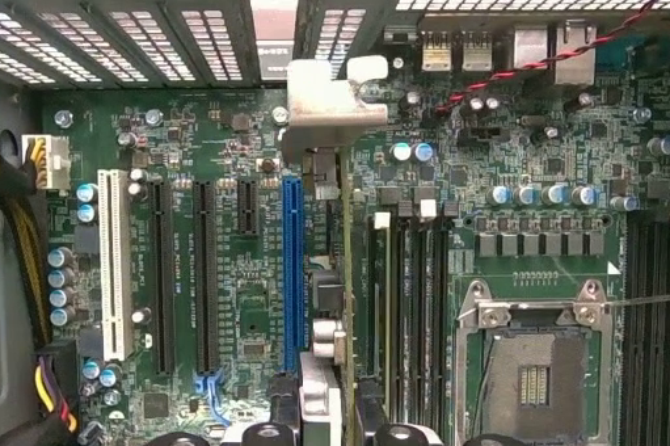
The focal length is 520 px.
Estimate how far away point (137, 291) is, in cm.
24.1
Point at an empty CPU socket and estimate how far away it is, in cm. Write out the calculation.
Position in the image: (529, 375)
Edges: (487, 385), (584, 387)
Size in the image = √((584 − 487)² + (387 − 385)²) = 97 px
Real size ≈ 4.8 cm
Depth = focal length × real size / size in the image = 520 × 4.8 / 97 = 25.7 cm
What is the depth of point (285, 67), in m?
0.21
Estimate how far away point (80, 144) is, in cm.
23.7
